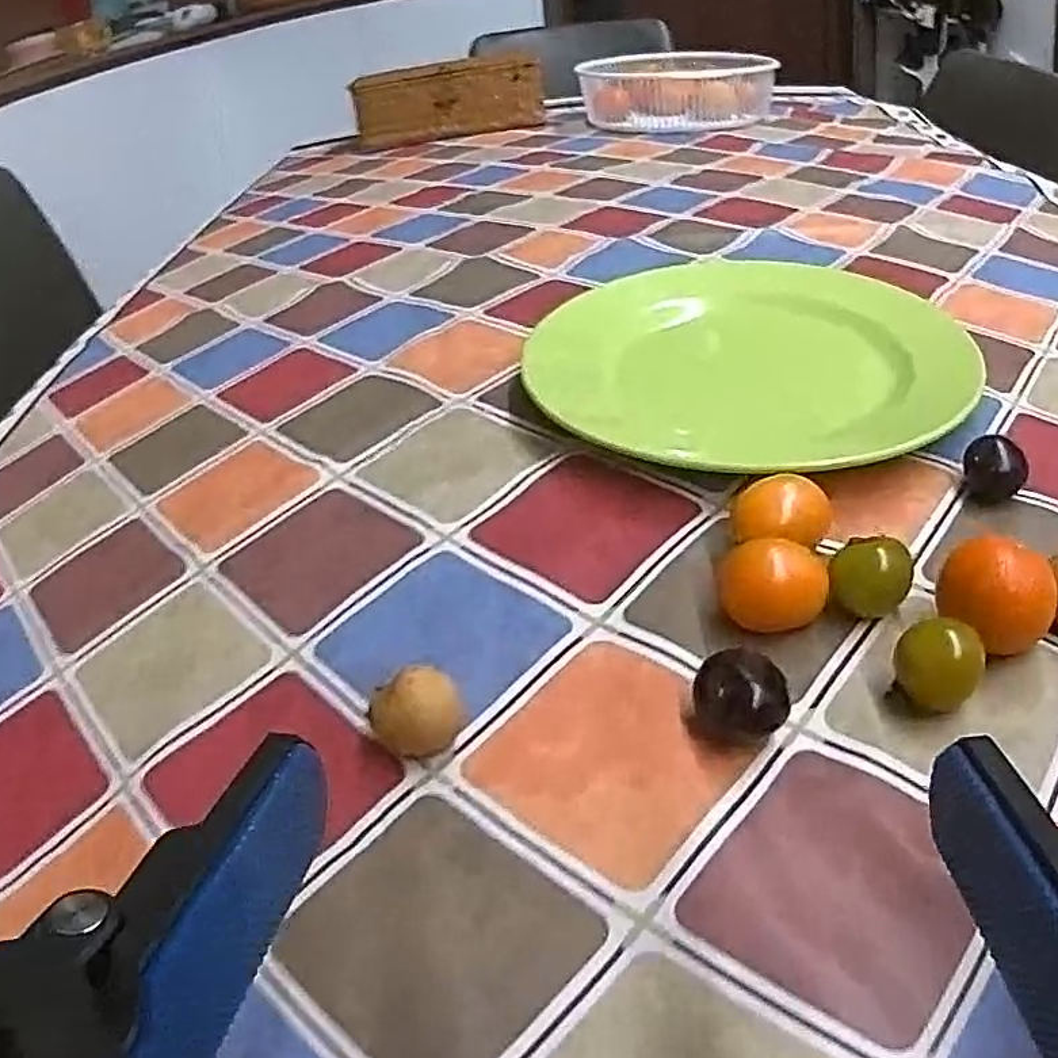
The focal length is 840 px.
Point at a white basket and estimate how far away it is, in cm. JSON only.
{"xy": [686, 88], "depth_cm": 90.7}
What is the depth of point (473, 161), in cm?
86.2
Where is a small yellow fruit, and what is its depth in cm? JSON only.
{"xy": [415, 711], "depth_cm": 22.2}
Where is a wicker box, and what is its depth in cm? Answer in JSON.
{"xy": [436, 100], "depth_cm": 96.8}
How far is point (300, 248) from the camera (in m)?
0.66
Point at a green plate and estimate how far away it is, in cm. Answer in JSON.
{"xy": [715, 363], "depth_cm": 40.4}
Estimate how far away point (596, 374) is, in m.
0.39
